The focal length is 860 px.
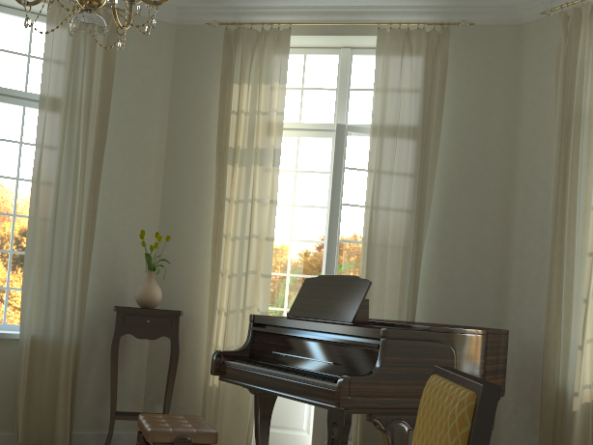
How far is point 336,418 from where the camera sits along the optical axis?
5033 mm

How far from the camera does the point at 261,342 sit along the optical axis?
544cm

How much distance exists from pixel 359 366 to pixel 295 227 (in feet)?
9.16

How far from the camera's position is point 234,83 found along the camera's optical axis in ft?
22.6

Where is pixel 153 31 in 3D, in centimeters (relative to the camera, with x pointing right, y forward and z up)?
(-118, 716, 157)

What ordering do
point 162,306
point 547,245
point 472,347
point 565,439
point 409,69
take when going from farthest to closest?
point 162,306
point 409,69
point 547,245
point 565,439
point 472,347

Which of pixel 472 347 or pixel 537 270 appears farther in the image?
pixel 537 270

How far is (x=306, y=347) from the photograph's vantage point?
4.97 m

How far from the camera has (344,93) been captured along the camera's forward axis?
7.14 m

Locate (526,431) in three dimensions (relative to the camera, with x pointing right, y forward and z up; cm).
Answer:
(164, 598, -149)

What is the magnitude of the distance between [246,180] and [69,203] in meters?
1.36

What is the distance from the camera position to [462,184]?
6.53m

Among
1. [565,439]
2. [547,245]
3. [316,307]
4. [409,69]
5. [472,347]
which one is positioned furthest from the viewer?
[409,69]

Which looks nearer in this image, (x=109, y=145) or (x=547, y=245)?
(x=547, y=245)

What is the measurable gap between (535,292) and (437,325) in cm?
136

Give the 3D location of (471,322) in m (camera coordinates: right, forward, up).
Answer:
(1.32, 6.40, -0.76)

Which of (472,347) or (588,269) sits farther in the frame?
(588,269)

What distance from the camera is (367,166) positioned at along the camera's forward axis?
22.5 ft

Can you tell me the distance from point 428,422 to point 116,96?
16.9 ft

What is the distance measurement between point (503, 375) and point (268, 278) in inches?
80.1

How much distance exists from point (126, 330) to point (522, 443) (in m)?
3.05

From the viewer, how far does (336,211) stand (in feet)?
22.1

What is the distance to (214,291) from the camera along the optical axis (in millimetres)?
6799
